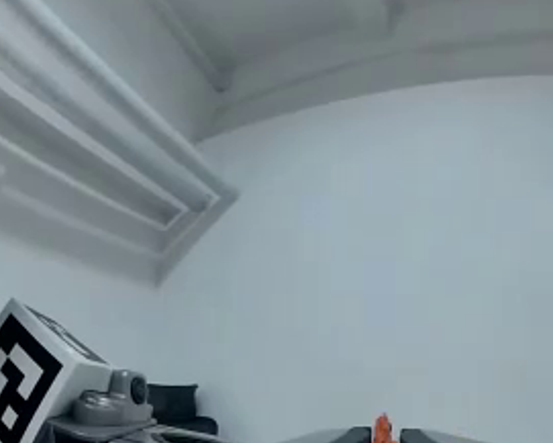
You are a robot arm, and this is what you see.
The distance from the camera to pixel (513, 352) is 80 centimetres.
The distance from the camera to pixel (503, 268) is 94 centimetres.
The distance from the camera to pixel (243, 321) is 140 centimetres.
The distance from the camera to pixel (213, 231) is 171 centimetres.
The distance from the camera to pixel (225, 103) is 237 centimetres.
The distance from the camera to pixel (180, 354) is 151 centimetres.
